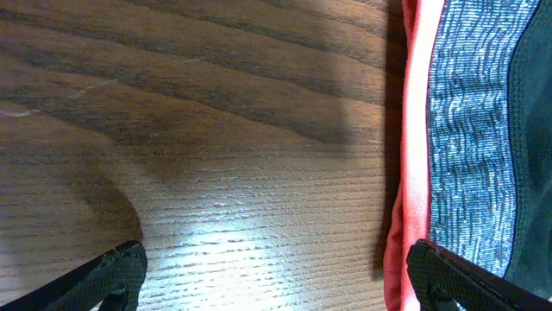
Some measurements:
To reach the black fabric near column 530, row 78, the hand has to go right.
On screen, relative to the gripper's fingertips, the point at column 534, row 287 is lower.
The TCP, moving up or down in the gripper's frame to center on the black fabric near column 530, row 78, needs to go 0.045 m up.
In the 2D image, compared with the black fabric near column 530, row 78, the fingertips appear lower.
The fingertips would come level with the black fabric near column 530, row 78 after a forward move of 0.075 m.
